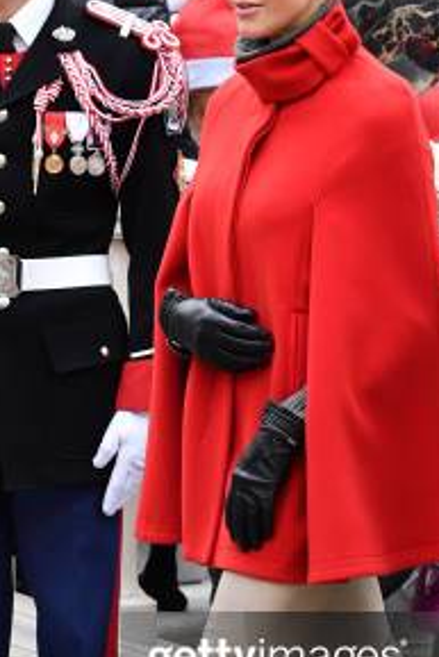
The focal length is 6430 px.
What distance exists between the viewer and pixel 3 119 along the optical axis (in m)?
12.1

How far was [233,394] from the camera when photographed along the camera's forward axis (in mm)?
10140

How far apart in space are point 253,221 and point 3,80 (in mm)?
2179

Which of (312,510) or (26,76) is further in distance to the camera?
(26,76)

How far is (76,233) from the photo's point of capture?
12.1 metres

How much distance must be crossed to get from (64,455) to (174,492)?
1571 mm

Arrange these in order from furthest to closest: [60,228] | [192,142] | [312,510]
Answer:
[192,142]
[60,228]
[312,510]

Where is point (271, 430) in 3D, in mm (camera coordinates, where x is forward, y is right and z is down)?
(9881, 80, 157)

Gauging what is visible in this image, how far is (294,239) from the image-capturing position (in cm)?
998

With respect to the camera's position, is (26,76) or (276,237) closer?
(276,237)

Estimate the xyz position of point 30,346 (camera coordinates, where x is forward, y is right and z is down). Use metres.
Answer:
(11.99, -0.35, 0.03)

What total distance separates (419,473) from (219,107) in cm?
78

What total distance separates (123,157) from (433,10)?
161 centimetres

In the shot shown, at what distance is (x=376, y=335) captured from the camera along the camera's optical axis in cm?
996

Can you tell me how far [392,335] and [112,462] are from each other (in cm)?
208

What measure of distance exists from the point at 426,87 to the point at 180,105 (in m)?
1.98

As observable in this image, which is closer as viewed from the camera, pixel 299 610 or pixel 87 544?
pixel 299 610

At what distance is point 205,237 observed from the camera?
10.2 metres

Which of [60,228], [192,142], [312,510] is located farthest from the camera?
[192,142]

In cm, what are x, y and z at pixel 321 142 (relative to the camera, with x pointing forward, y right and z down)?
(1006, 16, -29)

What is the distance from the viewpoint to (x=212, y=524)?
33.2 ft

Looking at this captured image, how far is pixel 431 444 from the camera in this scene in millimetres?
10154

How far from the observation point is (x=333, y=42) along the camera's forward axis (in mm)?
10127
